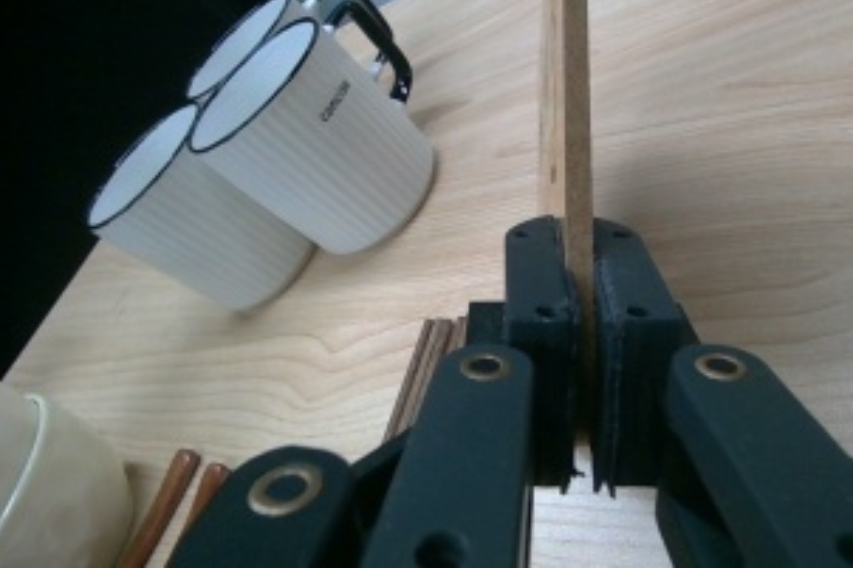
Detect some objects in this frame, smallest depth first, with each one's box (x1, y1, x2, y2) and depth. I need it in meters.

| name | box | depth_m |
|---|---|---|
| brown wooden chopsticks | [384, 316, 466, 441] | 0.257 |
| white ribbed mug | [189, 3, 435, 254] | 0.272 |
| brown wooden chopsticks | [119, 449, 229, 568] | 0.285 |
| white ribbed mug | [88, 105, 314, 311] | 0.300 |

